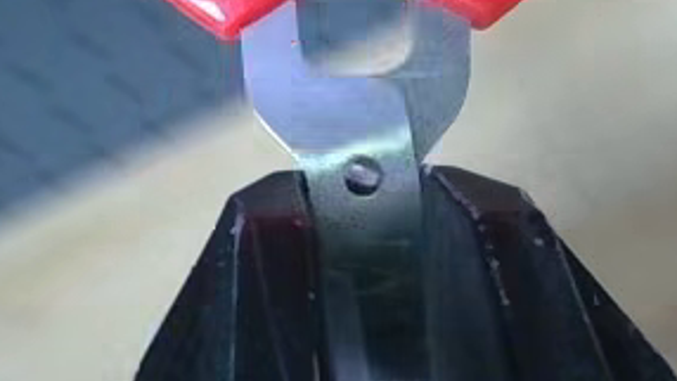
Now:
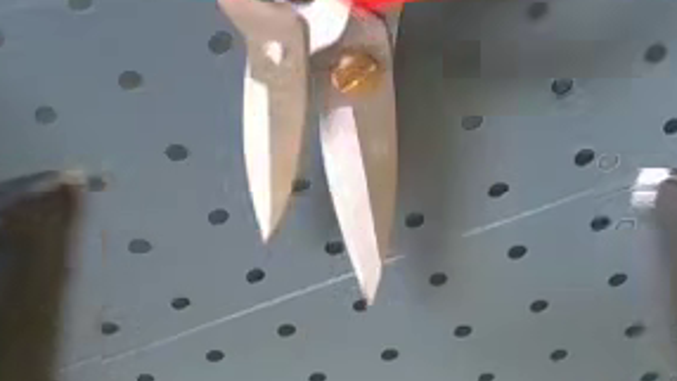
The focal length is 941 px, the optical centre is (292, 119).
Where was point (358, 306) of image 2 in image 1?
out of view
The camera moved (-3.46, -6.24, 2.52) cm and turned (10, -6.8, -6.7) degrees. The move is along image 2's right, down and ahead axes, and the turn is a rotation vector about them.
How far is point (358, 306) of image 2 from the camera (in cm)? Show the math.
Same point in image 1: out of view, so can't triangulate
Depth by eye ≈ 28.7 cm
